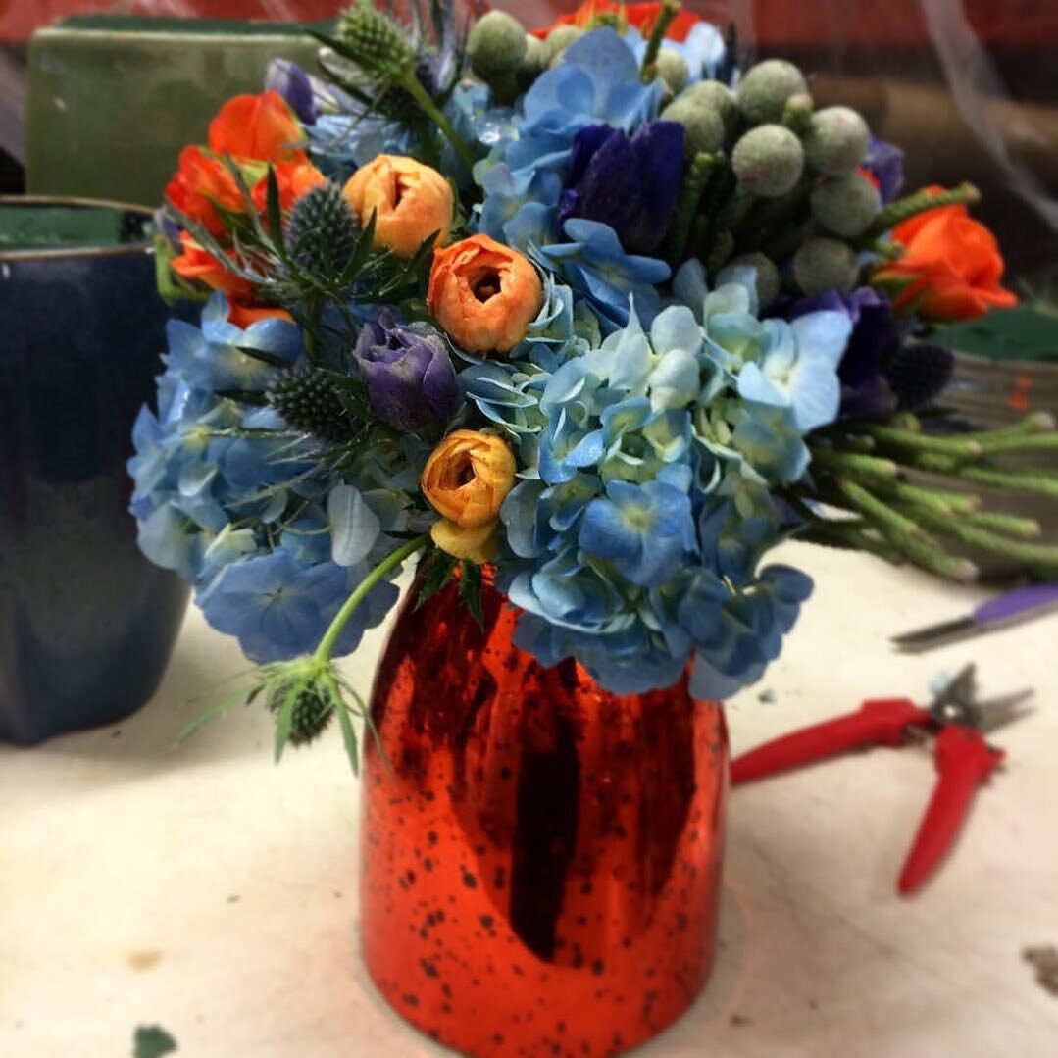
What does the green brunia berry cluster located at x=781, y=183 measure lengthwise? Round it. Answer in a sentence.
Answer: The maximum extent of the green brunia berry cluster located at x=781, y=183 is roughly 10 cm.
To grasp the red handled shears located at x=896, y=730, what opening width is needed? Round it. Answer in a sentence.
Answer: The width of the red handled shears located at x=896, y=730 is 10 cm.
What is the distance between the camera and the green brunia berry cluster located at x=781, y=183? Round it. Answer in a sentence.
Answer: The distance from the camera to the green brunia berry cluster located at x=781, y=183 comes out to 56 cm.
